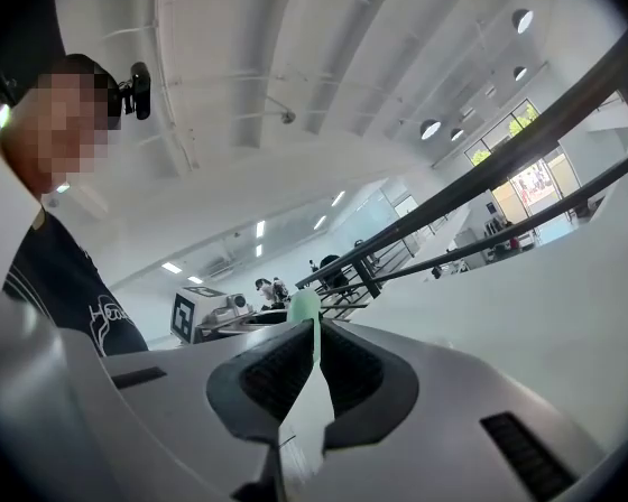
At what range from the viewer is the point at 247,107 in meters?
1.88

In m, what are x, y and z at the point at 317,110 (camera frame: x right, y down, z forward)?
(0.060, -2.536, 2.497)

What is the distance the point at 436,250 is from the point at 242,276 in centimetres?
589.5

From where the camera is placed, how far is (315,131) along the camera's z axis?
309.8 cm

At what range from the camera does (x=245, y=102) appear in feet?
5.90

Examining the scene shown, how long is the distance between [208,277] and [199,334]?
6.39m

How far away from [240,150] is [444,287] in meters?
3.23

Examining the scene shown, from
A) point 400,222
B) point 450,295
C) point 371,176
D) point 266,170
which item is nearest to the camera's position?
point 450,295

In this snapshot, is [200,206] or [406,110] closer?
[200,206]

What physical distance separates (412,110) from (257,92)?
426.5cm

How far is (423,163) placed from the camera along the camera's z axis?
4826 mm

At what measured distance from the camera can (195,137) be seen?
1.79m

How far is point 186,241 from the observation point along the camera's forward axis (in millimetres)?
2056

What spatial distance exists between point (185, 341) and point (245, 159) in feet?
10.08

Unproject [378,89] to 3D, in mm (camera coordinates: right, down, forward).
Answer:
(1372, -3452, 2591)

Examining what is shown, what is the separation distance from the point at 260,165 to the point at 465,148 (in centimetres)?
691.0

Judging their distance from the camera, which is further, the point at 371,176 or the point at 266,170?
the point at 371,176

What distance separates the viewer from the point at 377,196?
534.9cm

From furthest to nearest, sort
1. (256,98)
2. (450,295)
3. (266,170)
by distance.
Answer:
(266,170)
(256,98)
(450,295)

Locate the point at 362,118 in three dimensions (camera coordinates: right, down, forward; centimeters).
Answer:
(118.5, -323.7, 336.3)

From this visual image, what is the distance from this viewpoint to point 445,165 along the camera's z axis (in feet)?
15.93

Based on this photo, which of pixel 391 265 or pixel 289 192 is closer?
pixel 289 192

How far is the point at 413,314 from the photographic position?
0.42 meters
